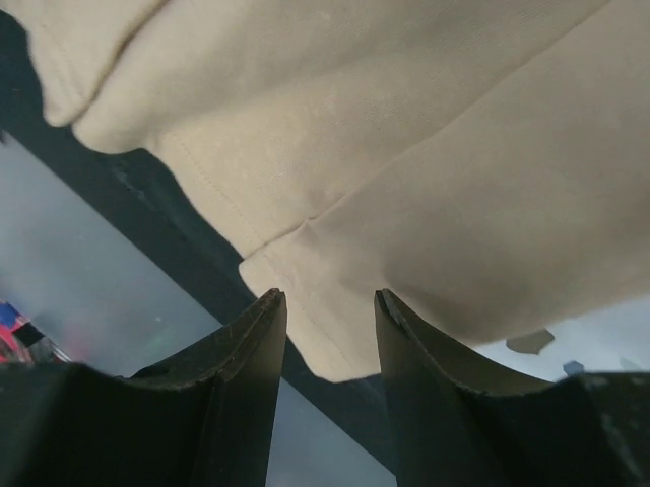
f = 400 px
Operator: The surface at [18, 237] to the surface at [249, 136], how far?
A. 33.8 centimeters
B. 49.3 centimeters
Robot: A
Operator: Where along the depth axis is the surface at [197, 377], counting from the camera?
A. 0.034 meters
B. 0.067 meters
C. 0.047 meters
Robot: B
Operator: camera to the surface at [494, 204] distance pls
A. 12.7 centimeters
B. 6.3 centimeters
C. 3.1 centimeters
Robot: A
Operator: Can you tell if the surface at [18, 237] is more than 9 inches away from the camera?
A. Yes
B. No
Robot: A
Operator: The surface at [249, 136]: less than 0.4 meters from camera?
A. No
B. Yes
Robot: B
